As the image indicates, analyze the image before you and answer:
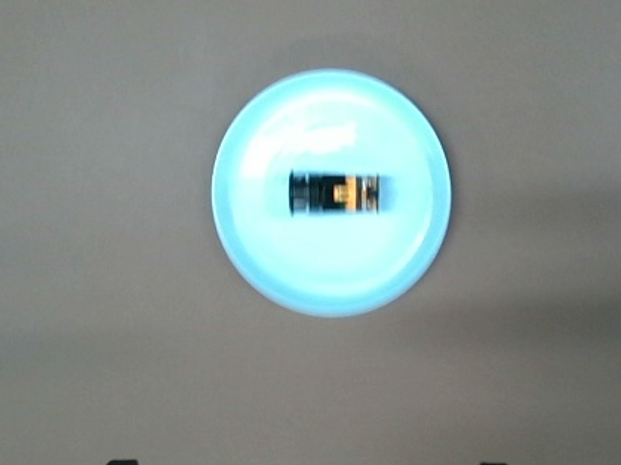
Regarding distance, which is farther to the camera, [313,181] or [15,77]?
[15,77]

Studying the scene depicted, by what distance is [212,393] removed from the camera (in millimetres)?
497

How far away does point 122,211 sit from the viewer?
491mm

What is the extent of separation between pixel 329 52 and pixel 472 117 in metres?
0.119

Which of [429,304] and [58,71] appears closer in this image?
[429,304]

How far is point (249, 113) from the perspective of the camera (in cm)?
44.7

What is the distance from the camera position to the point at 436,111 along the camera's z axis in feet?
1.446

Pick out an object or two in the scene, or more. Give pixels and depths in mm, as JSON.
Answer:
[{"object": "plate", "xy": [311, 286], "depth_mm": 464}, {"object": "switch", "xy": [332, 194], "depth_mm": 424}]

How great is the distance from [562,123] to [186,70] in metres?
0.293

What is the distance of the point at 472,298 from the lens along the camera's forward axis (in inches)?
17.75

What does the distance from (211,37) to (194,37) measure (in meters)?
0.013

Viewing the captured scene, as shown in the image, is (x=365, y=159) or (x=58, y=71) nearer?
(x=365, y=159)

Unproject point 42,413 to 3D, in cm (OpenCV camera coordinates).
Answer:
(-24.5, 16.6, 52.6)

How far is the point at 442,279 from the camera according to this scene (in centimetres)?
45.3

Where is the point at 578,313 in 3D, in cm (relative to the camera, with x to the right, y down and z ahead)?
(21.2, 6.4, 43.8)

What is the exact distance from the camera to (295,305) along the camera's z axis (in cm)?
46.3

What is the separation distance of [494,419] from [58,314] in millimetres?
386

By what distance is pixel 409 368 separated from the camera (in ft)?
1.526
